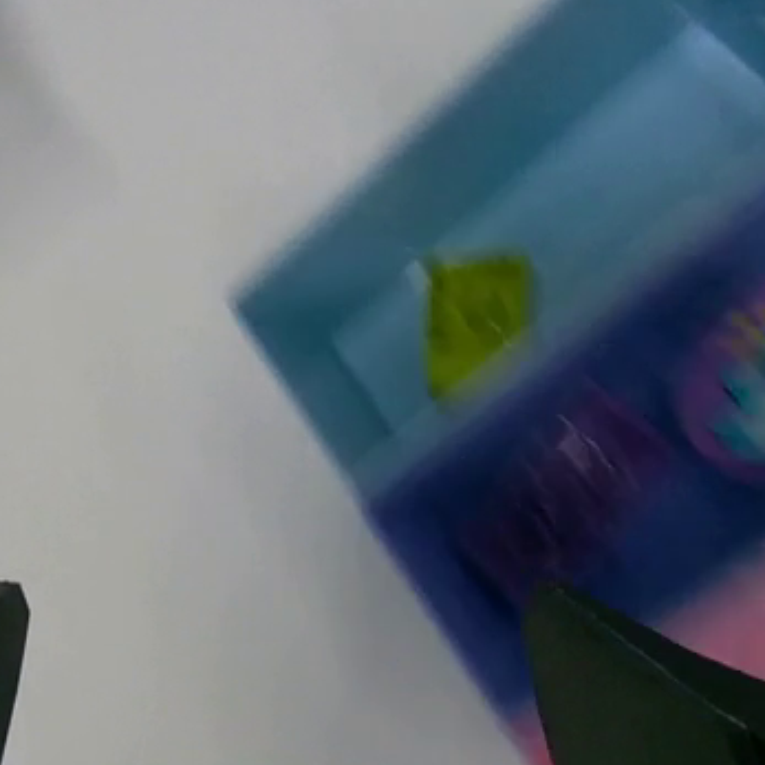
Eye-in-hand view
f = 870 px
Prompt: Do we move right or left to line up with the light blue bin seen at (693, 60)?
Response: Right.

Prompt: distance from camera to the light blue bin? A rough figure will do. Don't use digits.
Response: Twenty-eight centimetres.

